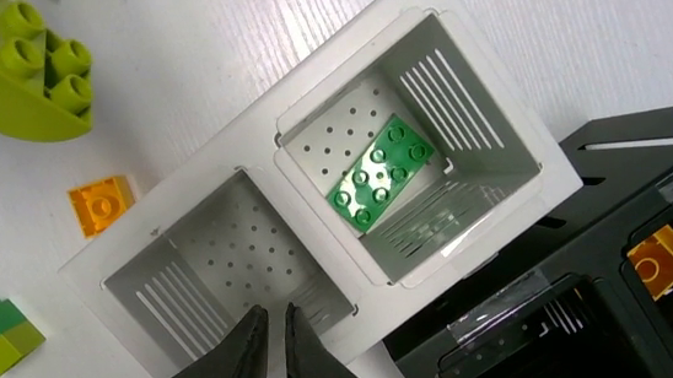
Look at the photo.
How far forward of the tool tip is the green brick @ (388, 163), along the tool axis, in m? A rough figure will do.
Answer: 0.14
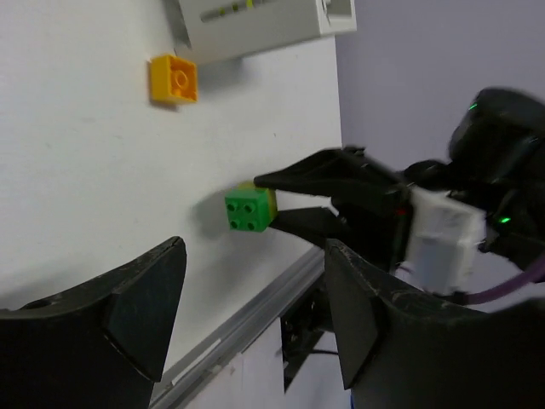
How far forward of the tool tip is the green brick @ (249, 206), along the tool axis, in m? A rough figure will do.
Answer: 0.10
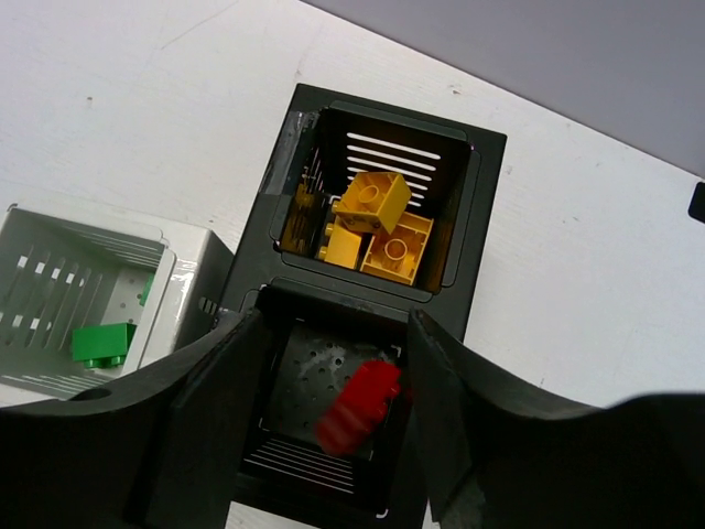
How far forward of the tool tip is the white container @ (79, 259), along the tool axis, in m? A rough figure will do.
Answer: 0.08
